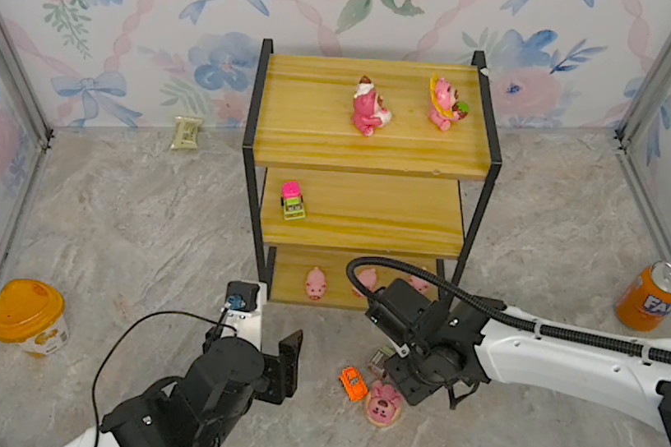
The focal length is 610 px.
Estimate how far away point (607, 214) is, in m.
1.101
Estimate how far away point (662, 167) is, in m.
1.170
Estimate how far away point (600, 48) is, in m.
1.112
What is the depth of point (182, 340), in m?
0.950
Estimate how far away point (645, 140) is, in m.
1.222
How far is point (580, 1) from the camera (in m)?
1.034
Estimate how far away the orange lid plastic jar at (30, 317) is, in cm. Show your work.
Endpoints: (30, 278), (30, 356)
Physical span ≈ 11.0 cm
Span in pixels = 356 - 278 = 78 px
Distance from the camera = focal length × physical span / span in pixels = 610 × 11.0 / 78 = 86.0 cm
